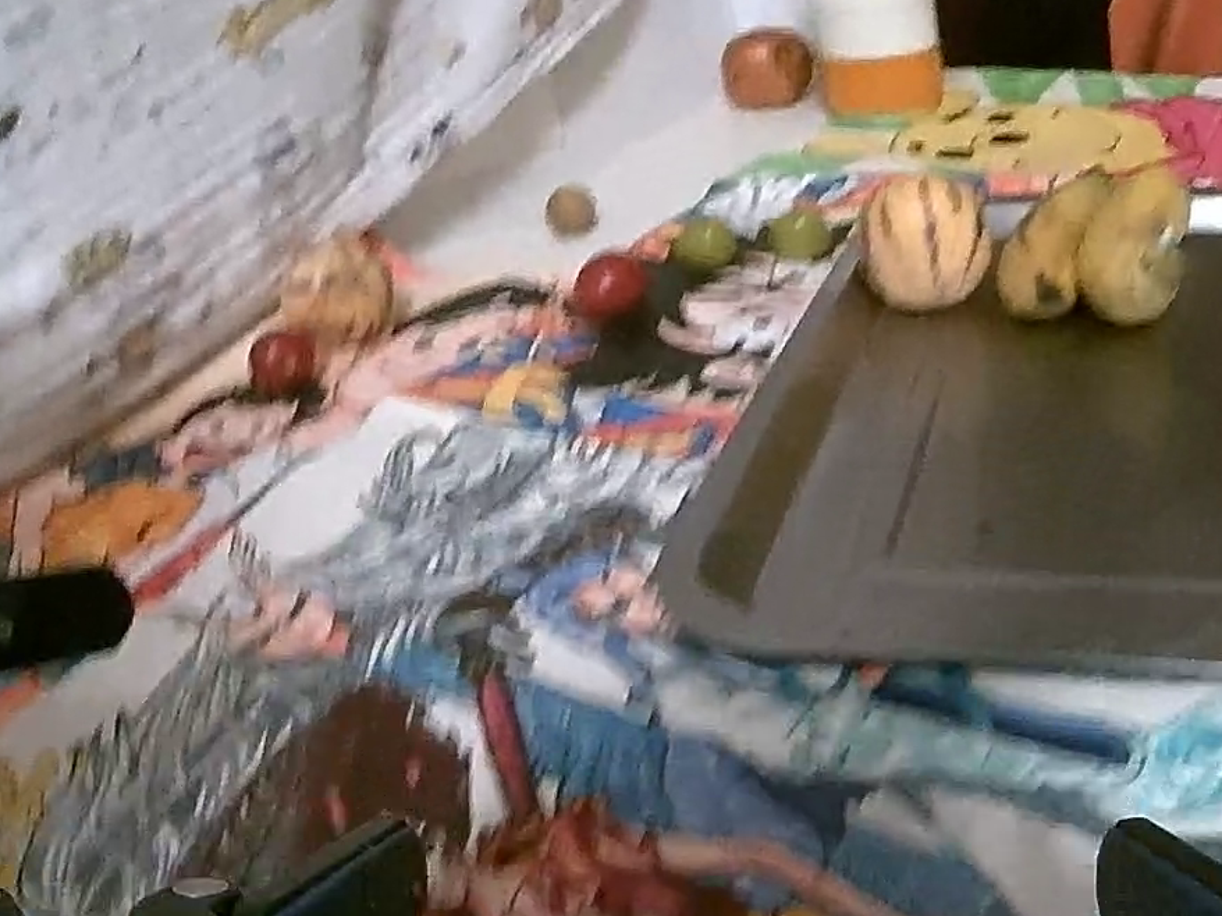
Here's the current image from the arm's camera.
[request] Measure the width of the striped melon from the image.
[reply] 4.7 centimetres
[request] Is it the red apple at pixel (613, 286) or the banana at pixel (1132, 242) that's closer to the camera?
[reply] the banana
